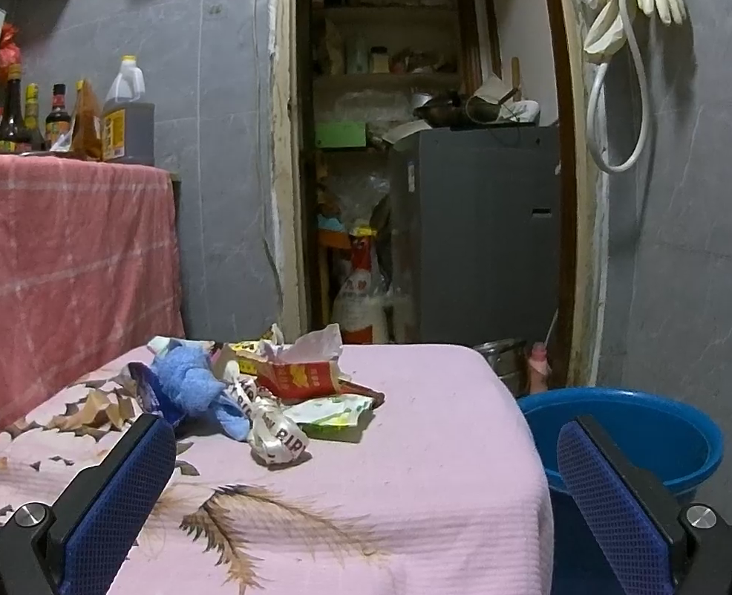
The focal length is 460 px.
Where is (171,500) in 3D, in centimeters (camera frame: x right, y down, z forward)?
(-12.3, 13.0, 25.2)

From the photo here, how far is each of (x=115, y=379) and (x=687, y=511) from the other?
0.460 metres

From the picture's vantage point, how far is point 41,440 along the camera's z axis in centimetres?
29.7

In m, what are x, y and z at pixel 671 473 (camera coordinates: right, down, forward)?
(0.375, 0.219, 0.438)

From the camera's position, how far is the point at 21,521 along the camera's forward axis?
0.058 metres

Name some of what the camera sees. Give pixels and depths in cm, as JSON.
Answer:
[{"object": "crumpled white wrapper", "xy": [281, 431], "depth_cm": 29.9}, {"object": "blue bucket", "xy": [633, 443], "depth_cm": 51.1}, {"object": "green-edged packet", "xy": [335, 417], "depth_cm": 34.7}]

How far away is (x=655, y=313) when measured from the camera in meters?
0.906

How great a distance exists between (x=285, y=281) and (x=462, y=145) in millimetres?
698

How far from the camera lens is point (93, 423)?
0.332 m

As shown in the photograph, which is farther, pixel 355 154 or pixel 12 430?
pixel 355 154

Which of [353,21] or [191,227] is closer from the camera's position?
[191,227]

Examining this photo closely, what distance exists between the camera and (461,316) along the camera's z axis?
139.9 cm

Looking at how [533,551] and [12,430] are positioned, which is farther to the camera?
[12,430]

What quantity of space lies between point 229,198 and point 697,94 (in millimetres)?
1011

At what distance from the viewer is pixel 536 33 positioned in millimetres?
1442

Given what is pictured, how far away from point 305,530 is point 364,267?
168.3cm

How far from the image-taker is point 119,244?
618mm

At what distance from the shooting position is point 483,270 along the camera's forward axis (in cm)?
137.4
